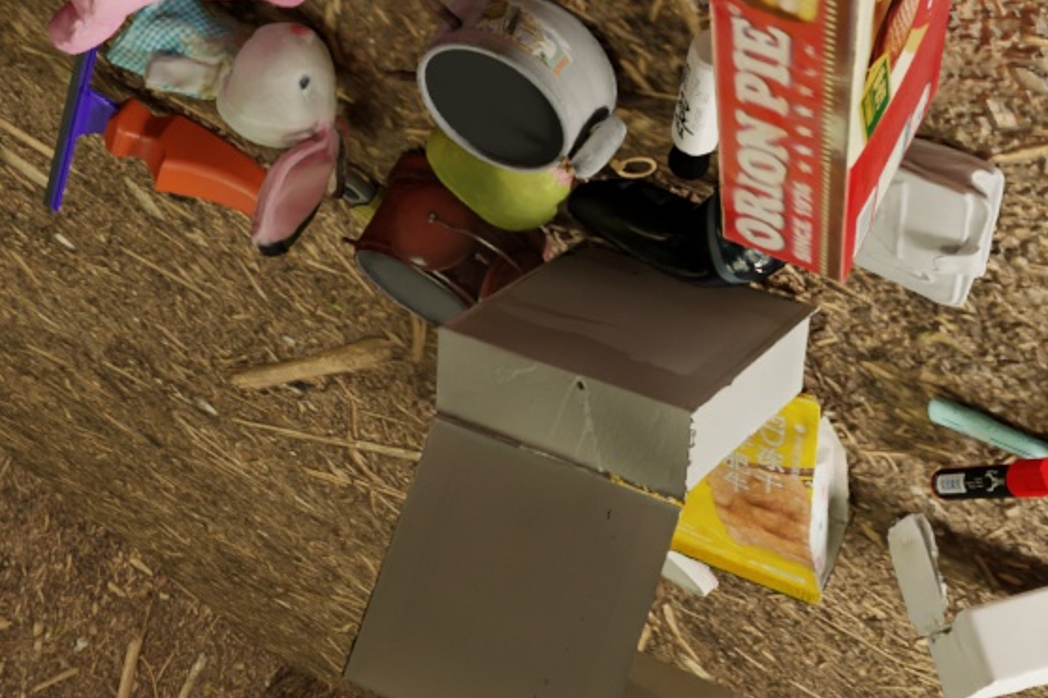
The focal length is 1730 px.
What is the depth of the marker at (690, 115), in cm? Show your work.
Opposite edges: (706, 31), (691, 181)
True span across the line of sight: about 7.6 cm
Apparent span = sqrt((706 - 691)^2 + (181 - 31)^2) = 151 px
Distance from the camera = focal length * true span / apparent span = 1730 * 7.6 / 151 = 87.1 cm
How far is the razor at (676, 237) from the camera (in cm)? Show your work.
Opposite edges: (575, 222), (783, 263)
True span across the line of sight: about 11.8 cm
Apparent span = sqrt((783 - 575)^2 + (263 - 222)^2) = 212 px
Distance from the camera = focal length * true span / apparent span = 1730 * 11.8 / 212 = 96.3 cm
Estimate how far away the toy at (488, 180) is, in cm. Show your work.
Opposite edges: (424, 148), (571, 189)
True span across the line of sight: about 8.9 cm
Apparent span = sqrt((571 - 424)^2 + (189 - 148)^2) = 153 px
Distance from the camera = focal length * true span / apparent span = 1730 * 8.9 / 153 = 100.6 cm
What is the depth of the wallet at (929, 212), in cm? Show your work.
Opposite edges: (963, 151), (906, 289)
True span across the line of sight: about 7.4 cm
Apparent span = sqrt((963 - 906)^2 + (289 - 151)^2) = 149 px
Distance from the camera = focal length * true span / apparent span = 1730 * 7.4 / 149 = 85.9 cm
